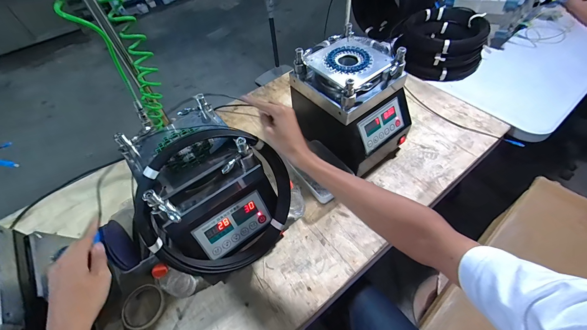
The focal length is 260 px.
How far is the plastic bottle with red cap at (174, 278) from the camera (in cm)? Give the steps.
Opposite edges: (151, 271), (195, 290)
Real size ~ 10.4 cm
Size in pixels = sqrt((195 - 151)**2 + (290 - 271)**2) = 48 px
Depth = focal length * real size / size in pixels = 260 * 10.4 / 48 = 56.3 cm
